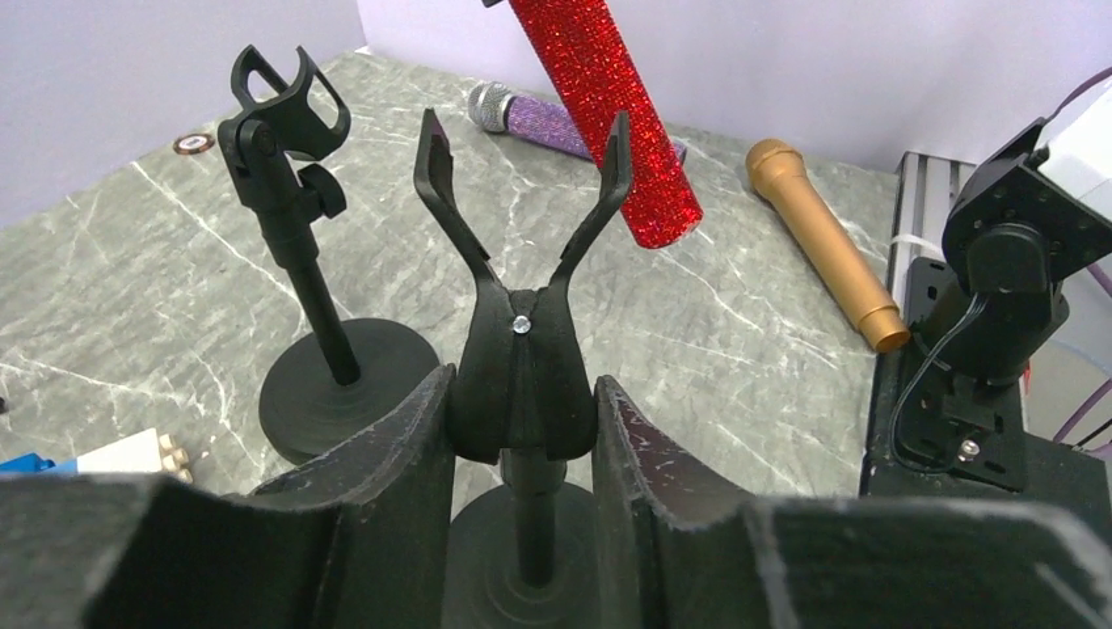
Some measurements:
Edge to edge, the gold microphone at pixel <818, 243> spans 1.4 inches.
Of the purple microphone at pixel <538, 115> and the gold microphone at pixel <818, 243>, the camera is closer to the gold microphone.
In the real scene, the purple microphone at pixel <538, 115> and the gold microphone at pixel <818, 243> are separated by 11.7 inches, point to point.
